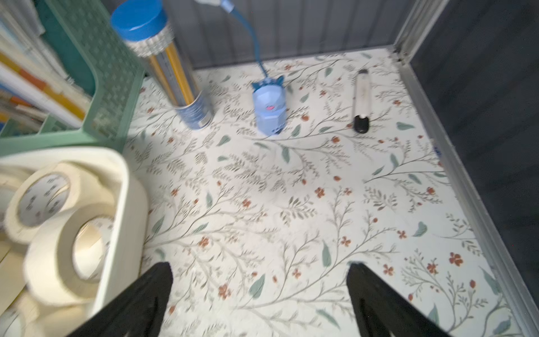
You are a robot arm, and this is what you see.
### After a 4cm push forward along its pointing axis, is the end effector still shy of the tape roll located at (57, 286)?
yes

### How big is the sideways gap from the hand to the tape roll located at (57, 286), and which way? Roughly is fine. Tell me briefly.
Close to 24cm to the left.

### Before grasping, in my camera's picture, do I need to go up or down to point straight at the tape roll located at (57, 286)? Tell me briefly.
Should be down.

